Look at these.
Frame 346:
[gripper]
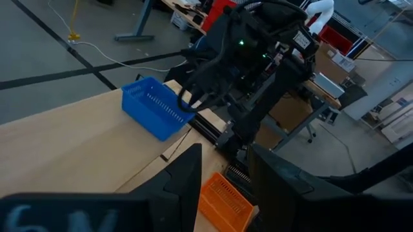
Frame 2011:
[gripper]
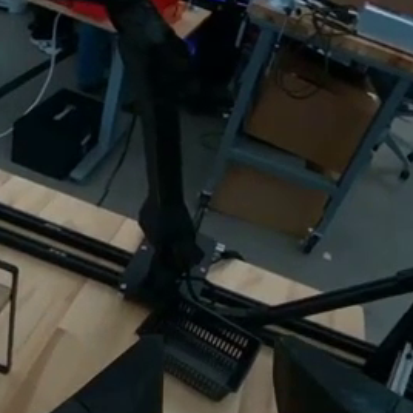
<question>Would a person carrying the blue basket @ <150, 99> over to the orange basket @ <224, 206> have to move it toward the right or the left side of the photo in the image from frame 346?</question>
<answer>right</answer>
